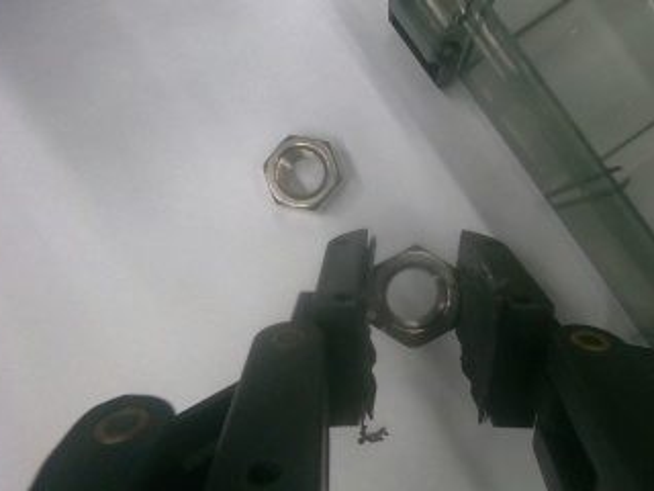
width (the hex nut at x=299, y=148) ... 2.1 centimeters
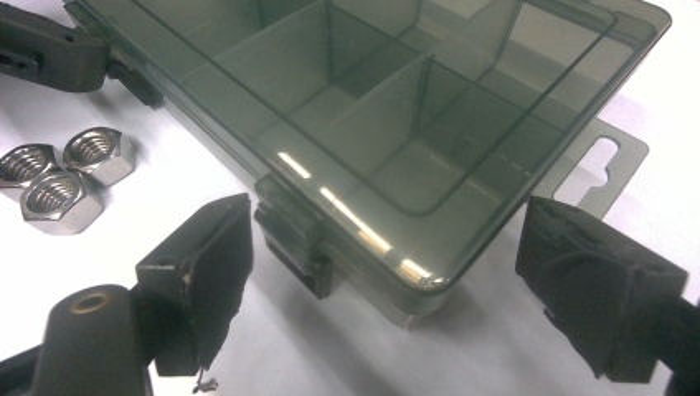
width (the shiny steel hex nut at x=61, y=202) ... 2.5 centimeters
